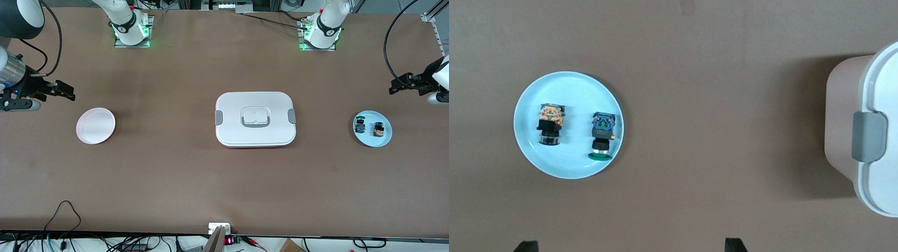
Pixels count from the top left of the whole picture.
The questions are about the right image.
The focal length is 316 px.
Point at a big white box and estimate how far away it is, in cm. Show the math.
Position in the image: (882, 115)
Opposite edges: (867, 56), (867, 206)
Size in the image = 206 − 56 = 150 px
True size ≈ 19.9 cm
Distance from the camera = focal length × true size / size in the image = 316 × 19.9 / 150 = 41.9 cm
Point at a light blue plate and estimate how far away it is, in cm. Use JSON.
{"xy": [570, 166], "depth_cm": 55.2}
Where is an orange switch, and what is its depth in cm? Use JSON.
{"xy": [550, 123], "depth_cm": 50.9}
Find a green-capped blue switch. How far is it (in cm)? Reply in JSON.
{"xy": [603, 135], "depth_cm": 51.4}
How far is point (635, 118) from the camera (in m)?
0.539
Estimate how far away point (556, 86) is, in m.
0.524
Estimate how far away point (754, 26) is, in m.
0.510
